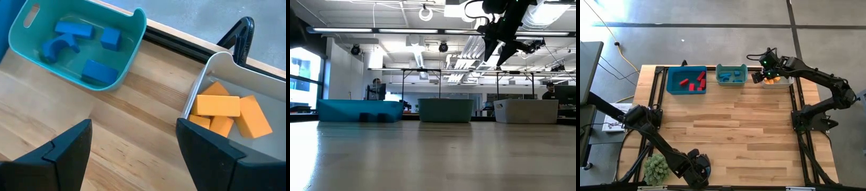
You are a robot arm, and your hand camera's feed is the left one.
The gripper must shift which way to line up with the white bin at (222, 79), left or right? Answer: I'd say right.
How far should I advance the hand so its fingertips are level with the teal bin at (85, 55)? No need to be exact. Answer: Around 0.25 meters forward.
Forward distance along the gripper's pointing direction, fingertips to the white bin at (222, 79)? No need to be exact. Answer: The white bin at (222, 79) is 0.20 meters ahead.
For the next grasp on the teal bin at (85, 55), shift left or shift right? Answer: My answer: left.
